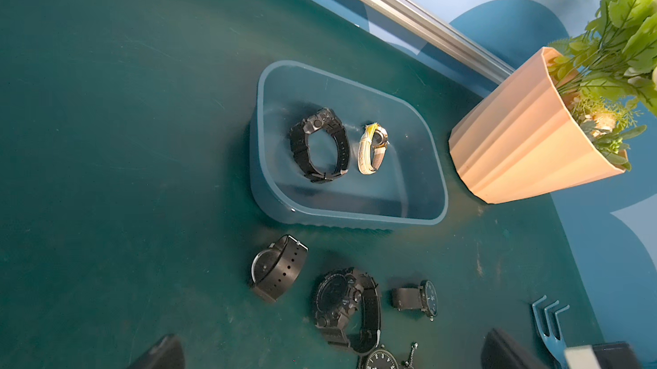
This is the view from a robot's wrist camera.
- If the black watch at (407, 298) were slid left in the camera's view with the gripper held still, would the two get closer?
= yes
- Which image half, right or left, should the arm drop a lid in so it shares a side with the peach flowerpot?
= right
- When swapping the peach flowerpot and the black watch, which object travels toward the left of the frame: the black watch or the peach flowerpot?
= the peach flowerpot
